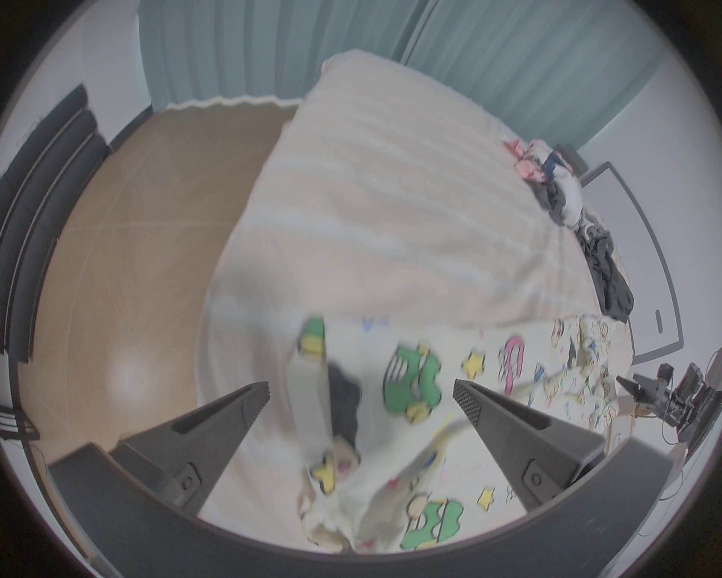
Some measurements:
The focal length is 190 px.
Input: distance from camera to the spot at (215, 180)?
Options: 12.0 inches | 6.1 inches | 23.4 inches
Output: 23.4 inches
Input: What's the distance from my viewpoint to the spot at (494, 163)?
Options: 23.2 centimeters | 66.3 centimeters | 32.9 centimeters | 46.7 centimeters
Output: 32.9 centimeters
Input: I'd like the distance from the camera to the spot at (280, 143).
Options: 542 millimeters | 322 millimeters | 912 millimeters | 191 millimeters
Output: 191 millimeters
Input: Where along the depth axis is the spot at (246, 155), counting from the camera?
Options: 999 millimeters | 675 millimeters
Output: 675 millimeters
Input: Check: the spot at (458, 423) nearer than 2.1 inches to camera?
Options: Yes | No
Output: No
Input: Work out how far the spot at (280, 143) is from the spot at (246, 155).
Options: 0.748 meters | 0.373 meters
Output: 0.748 meters
